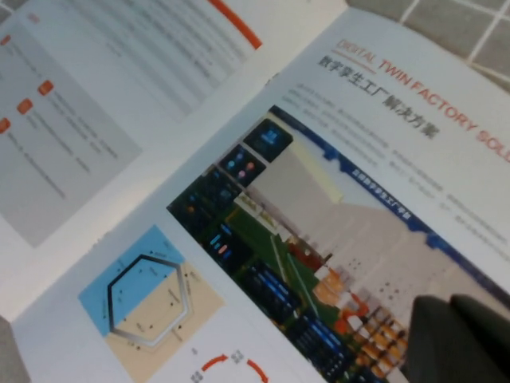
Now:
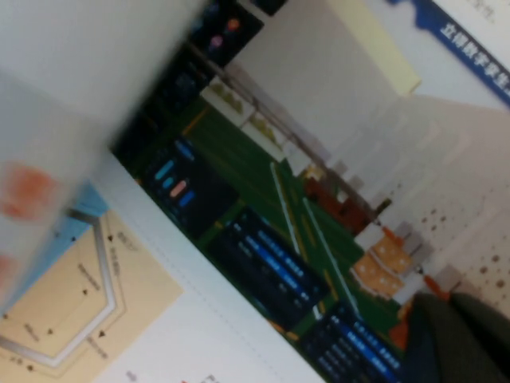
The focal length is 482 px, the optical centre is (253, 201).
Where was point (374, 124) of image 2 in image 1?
[323, 216]
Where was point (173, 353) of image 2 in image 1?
[219, 336]
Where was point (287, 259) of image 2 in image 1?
[279, 285]
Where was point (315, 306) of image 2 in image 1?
[295, 311]
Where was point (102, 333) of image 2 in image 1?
[180, 327]
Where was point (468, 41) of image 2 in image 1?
[366, 177]
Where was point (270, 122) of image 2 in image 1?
[270, 215]
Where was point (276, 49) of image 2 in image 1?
[274, 179]
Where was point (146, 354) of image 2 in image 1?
[204, 338]
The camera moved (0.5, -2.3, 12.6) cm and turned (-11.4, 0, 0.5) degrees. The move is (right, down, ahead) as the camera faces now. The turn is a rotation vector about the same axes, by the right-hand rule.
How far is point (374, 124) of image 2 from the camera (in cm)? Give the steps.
Match in image 1: (323, 216)
Lens distortion: small
With the camera's turn undone = (323, 216) rotated by (11.4, 0, -0.5) degrees = (324, 119)
Parallax in x = 324 - 374 = -50 px
Pixels from centre = 324 - 253 = 71 px
Depth = (focal length * move right - pixels from centre * move ahead) / parallax = (482 * 0.5 - 71 * 12.6) / (-50) = (241 - 894.6) / (-50) = -653.6 / (-50) = 13.1 cm
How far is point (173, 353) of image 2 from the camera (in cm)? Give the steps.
Match in image 1: (219, 336)
Lens distortion: small
With the camera's turn undone = (219, 336) rotated by (11.4, 0, -0.5) degrees = (221, 237)
Parallax in y = 237 - 353 = -116 px
Pixels from centre = 237 - 201 = 36 px
Depth = (focal length * move down - pixels from centre * move ahead) / parallax = (482 * (-2.3) - 36 * 12.6) / (-116) = (-1108.6 - 453.6) / (-116) = -1562.2 / (-116) = 13.5 cm
